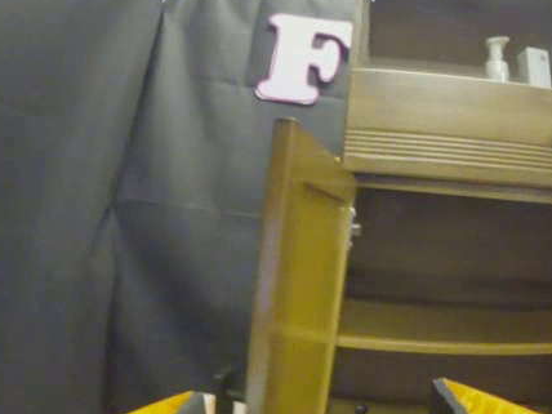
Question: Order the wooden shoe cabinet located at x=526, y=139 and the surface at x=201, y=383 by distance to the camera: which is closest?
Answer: It looks like the wooden shoe cabinet located at x=526, y=139 is nearer.

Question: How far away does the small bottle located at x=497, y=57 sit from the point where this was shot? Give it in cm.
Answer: About 66.7 centimeters from the camera.

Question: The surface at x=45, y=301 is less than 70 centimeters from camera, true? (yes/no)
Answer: No

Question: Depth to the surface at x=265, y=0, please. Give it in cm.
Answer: Looks like 115.4 centimeters.

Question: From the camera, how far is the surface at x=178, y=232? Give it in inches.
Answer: 44.2 inches.

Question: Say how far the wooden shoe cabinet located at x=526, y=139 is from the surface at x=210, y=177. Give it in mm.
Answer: The distance is about 828 millimeters.

